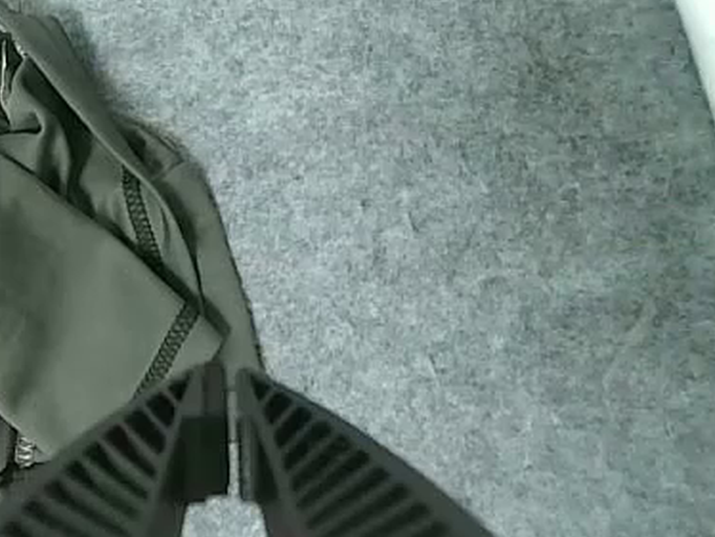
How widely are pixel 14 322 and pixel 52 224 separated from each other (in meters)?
0.033

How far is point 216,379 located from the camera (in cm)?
12.6

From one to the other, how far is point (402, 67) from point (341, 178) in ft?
0.143

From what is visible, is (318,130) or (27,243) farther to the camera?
(318,130)

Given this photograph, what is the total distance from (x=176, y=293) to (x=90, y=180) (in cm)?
4.8

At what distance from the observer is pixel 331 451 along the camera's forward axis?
110 millimetres

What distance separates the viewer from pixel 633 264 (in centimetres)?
28.8

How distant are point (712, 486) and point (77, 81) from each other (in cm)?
24.4

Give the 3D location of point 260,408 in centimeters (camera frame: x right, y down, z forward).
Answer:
(-1.3, 1.9, 12.0)

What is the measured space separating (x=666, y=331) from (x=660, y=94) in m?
0.077

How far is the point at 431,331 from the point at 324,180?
63 millimetres

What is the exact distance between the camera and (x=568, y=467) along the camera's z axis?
0.286 metres

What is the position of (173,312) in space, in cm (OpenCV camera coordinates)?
(-6.1, 1.5, 28.3)

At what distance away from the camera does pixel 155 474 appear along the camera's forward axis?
103mm

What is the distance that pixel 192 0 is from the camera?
0.307 meters

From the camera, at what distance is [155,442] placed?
0.111 m

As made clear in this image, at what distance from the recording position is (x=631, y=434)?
0.935ft

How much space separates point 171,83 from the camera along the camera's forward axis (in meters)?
0.306

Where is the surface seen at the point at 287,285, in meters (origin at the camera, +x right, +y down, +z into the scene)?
(-0.024, 0.006, 0.298)
